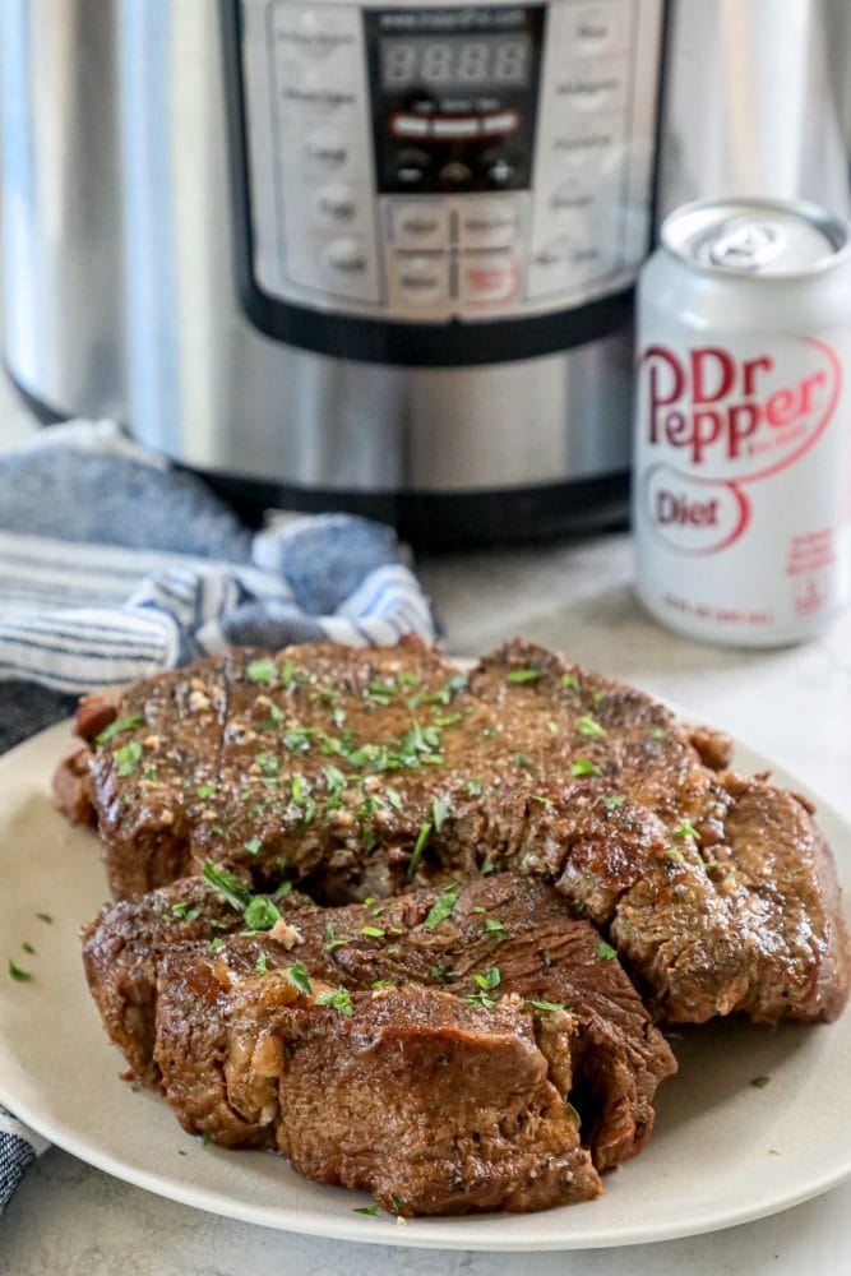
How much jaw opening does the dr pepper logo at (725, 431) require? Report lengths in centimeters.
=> 5.7 cm
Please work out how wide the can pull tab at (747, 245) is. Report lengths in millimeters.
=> 16 mm
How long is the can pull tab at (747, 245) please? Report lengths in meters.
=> 0.024 m
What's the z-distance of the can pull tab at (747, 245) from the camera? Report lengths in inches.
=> 34.9 in
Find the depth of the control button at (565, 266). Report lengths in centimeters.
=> 92.4 cm
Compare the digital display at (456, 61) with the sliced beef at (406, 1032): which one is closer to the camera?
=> The sliced beef
